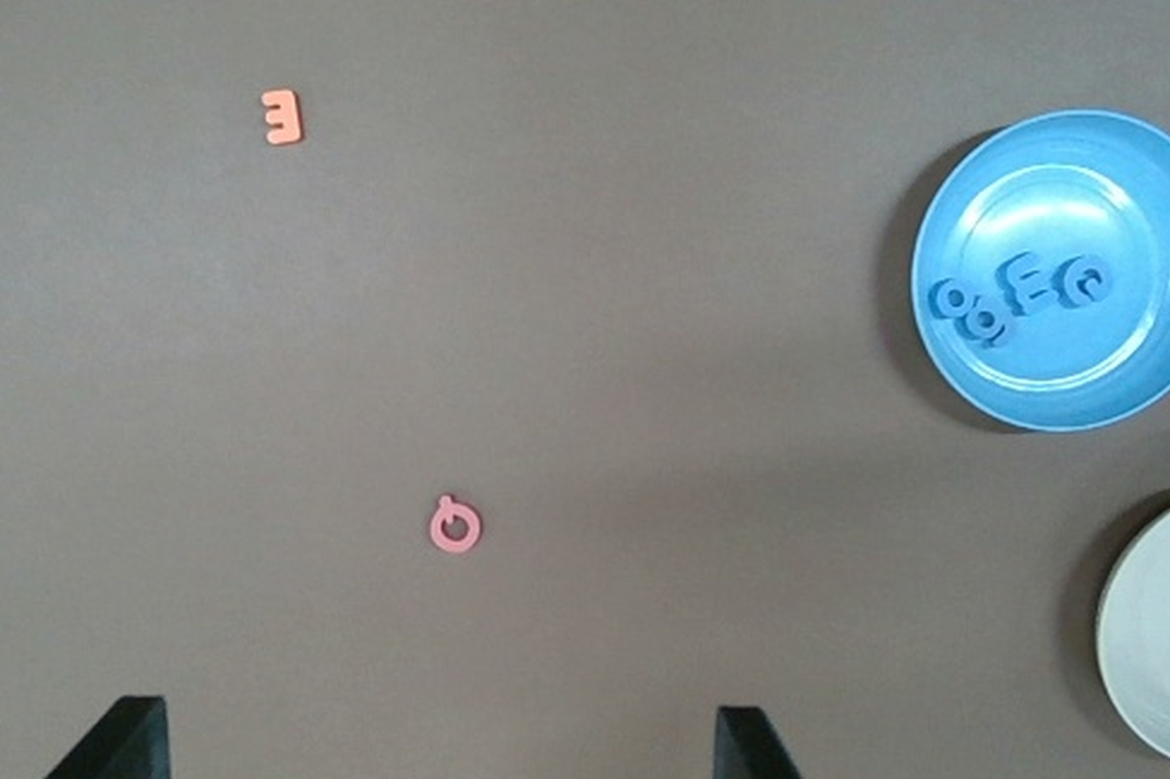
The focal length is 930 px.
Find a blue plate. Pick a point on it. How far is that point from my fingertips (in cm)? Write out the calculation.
Where the fingertips would meet: at (443, 749), depth ~ 16.4 cm
Blue plate: at (1072, 250), depth ~ 58.6 cm
Forward = object depth - fingertip depth = 58.6 - 16.4 = 42.2 cm
Right of the fingertips ~ 37.4 cm
Down from the fingertips ~ -15.6 cm
Total distance = sqrt(forward**2 + right**2 + down**2) = sqrt(42.2**2 + 37.4**2 + (-15.6)**2) = 58.5 cm
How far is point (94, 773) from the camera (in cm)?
12.5
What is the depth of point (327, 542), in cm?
61.6
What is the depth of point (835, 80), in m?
0.581
